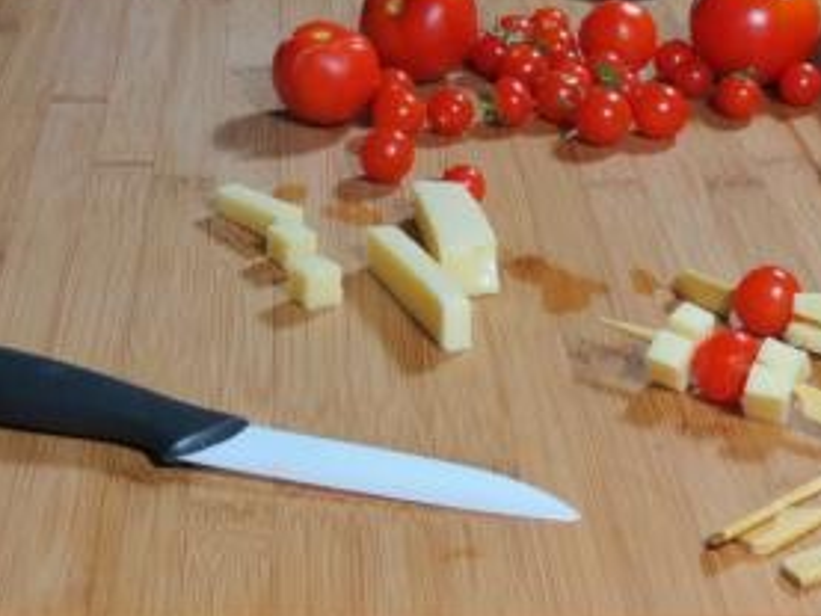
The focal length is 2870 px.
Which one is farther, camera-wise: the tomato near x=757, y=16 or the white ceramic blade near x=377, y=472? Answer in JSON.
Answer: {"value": "tomato"}
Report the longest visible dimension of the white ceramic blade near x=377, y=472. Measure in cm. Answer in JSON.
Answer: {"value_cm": 12.7}
